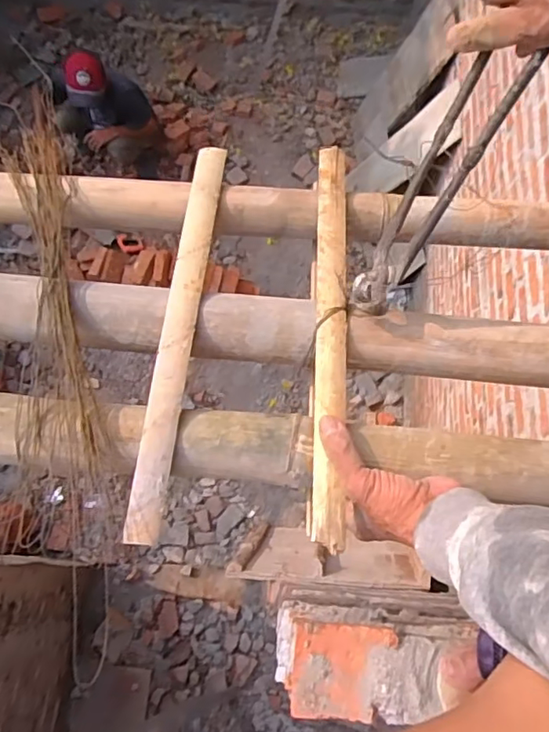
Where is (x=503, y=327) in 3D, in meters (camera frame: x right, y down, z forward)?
(0.221, -0.037, 0.541)

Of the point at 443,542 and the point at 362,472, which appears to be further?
the point at 362,472

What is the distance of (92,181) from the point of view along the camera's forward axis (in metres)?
0.579

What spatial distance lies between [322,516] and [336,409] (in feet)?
0.303

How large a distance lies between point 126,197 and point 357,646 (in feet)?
1.674

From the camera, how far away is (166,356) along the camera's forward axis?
19.82 inches

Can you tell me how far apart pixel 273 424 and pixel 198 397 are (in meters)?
0.997

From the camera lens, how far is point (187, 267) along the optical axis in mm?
538

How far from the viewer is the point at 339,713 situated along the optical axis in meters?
0.536

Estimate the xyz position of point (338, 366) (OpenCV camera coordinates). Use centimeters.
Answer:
(5.8, 0.0, 50.9)

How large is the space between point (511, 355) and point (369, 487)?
19.9 cm

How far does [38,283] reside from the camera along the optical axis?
52.4cm

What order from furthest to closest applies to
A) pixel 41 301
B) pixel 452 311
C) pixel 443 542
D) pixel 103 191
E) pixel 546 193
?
pixel 452 311 → pixel 546 193 → pixel 103 191 → pixel 41 301 → pixel 443 542

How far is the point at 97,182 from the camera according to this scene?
0.580m

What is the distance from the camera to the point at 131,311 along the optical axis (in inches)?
20.76

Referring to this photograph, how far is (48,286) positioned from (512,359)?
0.444 m

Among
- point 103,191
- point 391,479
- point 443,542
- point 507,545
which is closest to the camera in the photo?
point 507,545

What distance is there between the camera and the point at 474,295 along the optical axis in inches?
86.14

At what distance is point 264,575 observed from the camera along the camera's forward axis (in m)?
2.259

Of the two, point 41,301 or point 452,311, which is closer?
point 41,301

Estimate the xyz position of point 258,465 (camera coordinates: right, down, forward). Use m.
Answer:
(-0.014, 0.087, 0.490)

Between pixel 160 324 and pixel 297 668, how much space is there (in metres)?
0.359

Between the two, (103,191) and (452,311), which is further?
(452,311)
